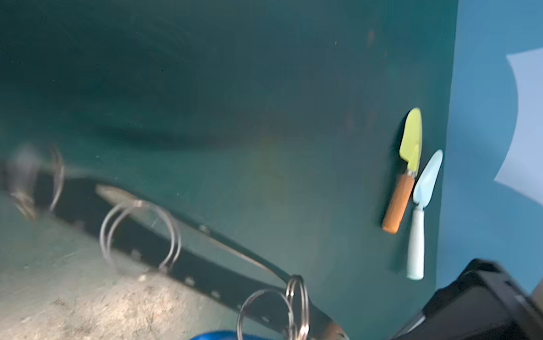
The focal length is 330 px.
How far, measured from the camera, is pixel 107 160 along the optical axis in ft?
0.688

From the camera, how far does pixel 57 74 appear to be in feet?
0.621

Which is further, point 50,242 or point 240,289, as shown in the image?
point 240,289

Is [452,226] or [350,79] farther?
[452,226]

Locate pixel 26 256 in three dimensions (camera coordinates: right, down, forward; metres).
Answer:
(-0.131, 0.044, 0.186)

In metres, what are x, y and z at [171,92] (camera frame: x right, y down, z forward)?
(-0.067, -0.048, 0.233)

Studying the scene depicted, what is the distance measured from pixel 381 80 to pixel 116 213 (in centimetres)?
34.3

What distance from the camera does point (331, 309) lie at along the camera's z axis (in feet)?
1.292

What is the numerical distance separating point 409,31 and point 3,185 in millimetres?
476

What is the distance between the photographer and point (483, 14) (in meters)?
0.583

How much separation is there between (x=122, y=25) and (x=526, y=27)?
0.636 meters

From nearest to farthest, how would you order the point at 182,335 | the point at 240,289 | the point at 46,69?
the point at 46,69, the point at 182,335, the point at 240,289

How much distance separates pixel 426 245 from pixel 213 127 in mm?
510

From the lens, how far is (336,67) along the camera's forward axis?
0.356 meters

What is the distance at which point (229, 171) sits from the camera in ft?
0.892

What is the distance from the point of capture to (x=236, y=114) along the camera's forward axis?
0.272 meters

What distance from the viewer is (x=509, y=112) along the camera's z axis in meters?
0.569
